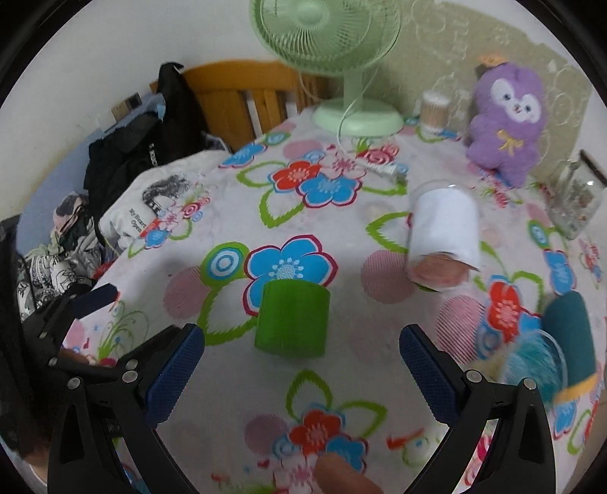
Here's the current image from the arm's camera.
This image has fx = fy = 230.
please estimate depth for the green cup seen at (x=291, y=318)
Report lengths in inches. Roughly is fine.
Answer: Its depth is about 6 in.
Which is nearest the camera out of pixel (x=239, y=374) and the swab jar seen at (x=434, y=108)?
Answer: Pixel (x=239, y=374), it seems.
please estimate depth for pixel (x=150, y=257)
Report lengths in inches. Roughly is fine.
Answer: I'd say 10 in.
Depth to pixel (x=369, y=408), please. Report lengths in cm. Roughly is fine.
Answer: Estimated at 15 cm.
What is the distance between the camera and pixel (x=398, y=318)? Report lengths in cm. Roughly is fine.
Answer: Roughly 18 cm.
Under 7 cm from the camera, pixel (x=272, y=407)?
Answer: no
